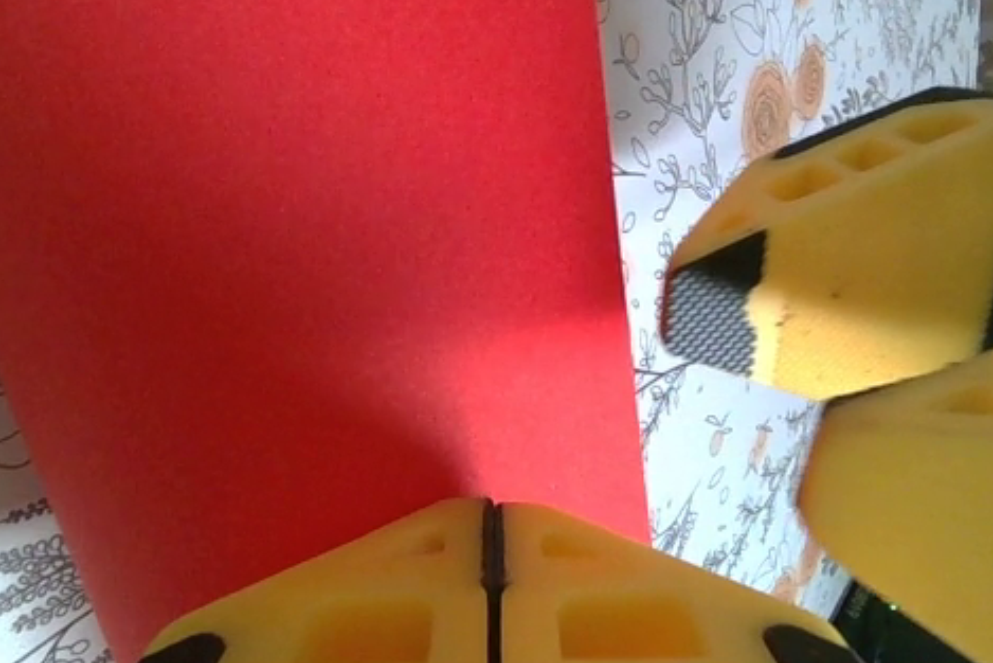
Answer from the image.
The axial distance from the jaws to the red paper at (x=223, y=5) is 2.1 cm.
The side-to-side move that centers the gripper on the red paper is 2.9 cm to the left.
In the gripper's camera frame, the direction toward the red paper is up.
